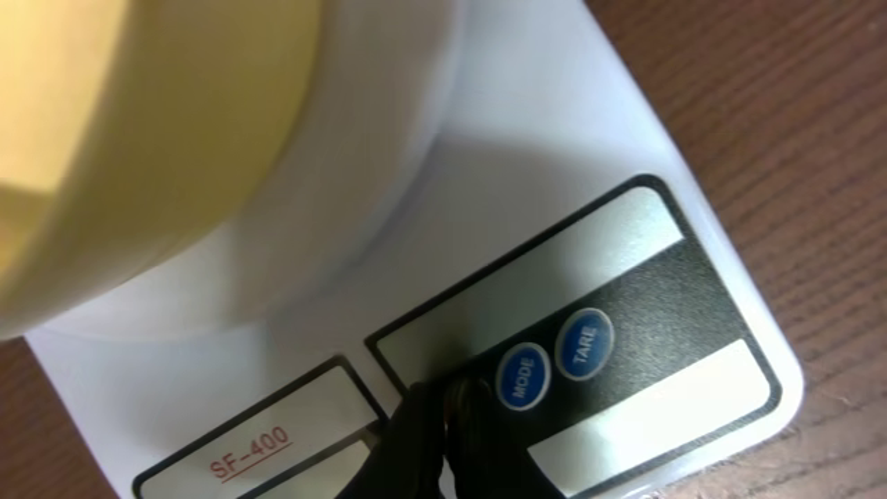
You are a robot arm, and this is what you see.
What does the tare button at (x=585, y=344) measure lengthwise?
1.5 cm, roughly.
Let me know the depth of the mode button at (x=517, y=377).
Roughly 9.2 cm from the viewpoint.
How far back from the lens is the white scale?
Around 8.4 cm.
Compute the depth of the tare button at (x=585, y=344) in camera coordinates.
Its depth is about 9.0 cm.
